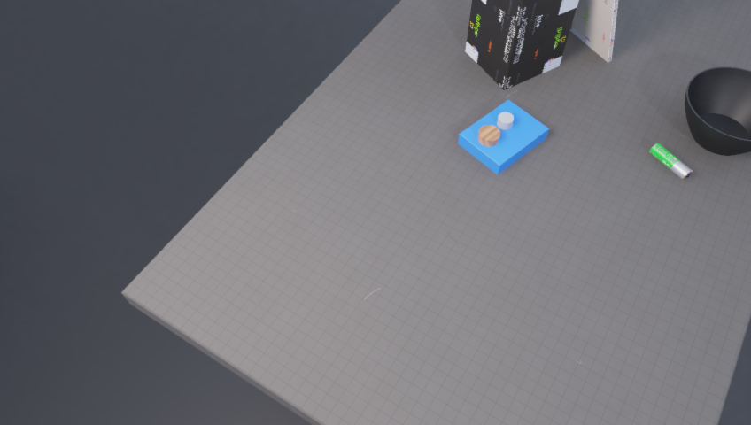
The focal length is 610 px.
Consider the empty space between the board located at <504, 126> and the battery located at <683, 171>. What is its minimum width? 118 mm
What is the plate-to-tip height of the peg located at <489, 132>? 10 mm
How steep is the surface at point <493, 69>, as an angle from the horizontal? 90°
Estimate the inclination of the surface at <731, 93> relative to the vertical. 27°
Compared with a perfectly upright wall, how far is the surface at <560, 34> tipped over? 0°
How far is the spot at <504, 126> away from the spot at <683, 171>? 205 mm
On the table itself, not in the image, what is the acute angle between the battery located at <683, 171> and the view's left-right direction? 57°
